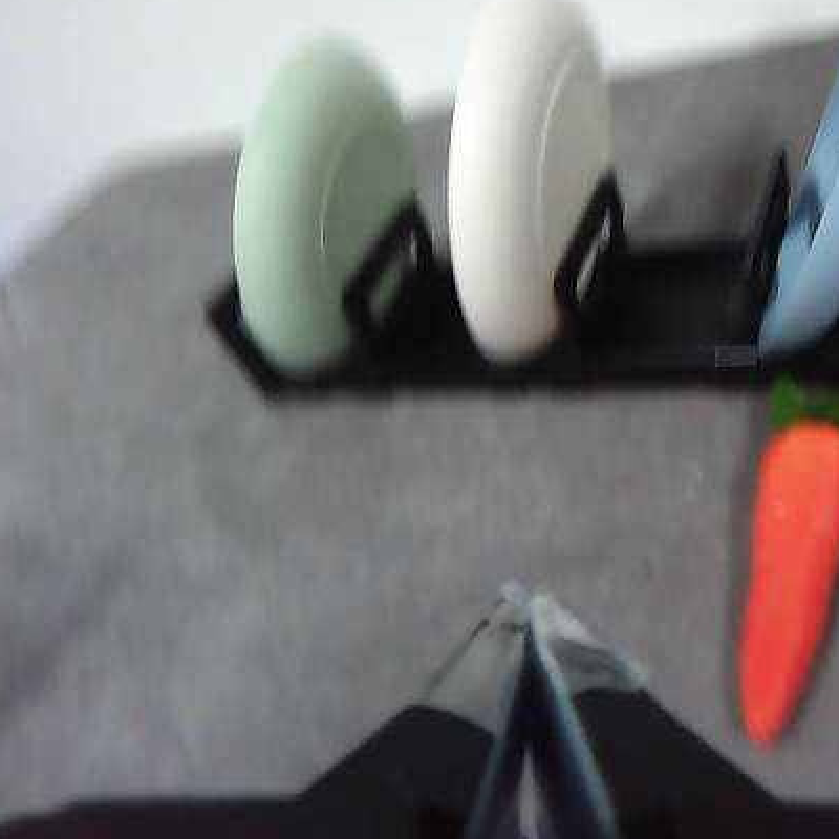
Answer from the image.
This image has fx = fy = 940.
For the fingers to line up with the carrot at <810, 460>, the hand should shift 12.0 centimetres to the right.
Only counting the approach direction, the carrot at <810, 460> is forward of the fingertip plane by 25.6 centimetres.
